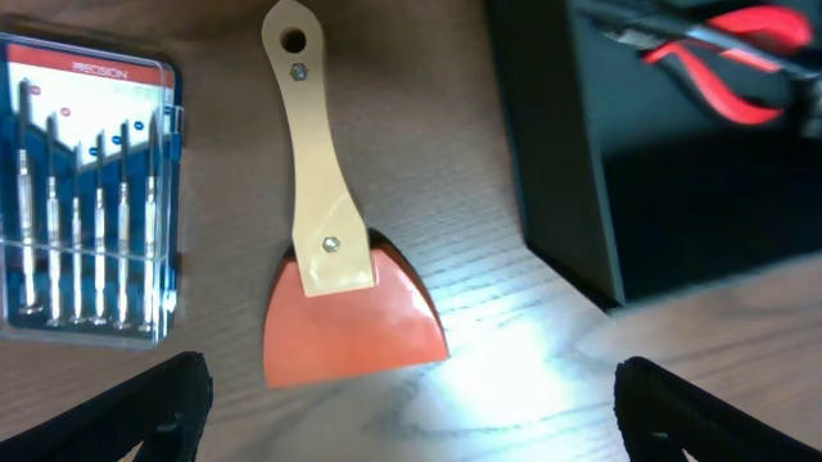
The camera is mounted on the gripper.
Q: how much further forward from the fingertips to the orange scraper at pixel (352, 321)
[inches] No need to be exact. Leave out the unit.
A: 4
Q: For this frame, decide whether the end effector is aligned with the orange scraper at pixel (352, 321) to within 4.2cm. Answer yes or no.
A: No
